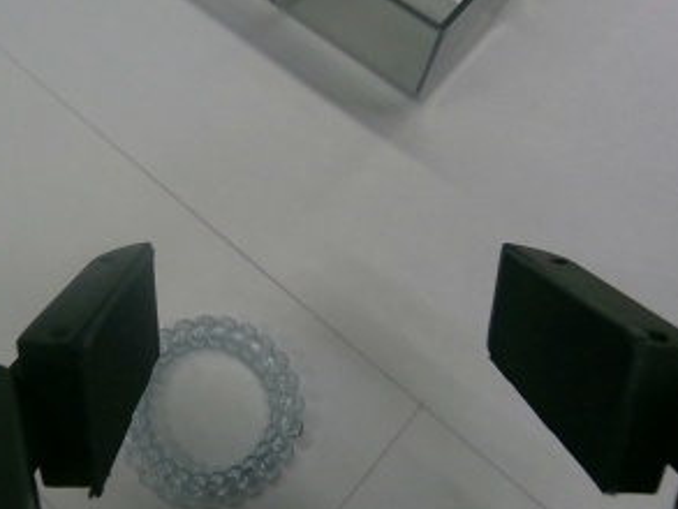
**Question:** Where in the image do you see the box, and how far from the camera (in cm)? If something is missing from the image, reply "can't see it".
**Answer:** (387, 17), 14.3 cm

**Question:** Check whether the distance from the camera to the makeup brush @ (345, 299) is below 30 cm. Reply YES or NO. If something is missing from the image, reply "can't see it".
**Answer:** can't see it

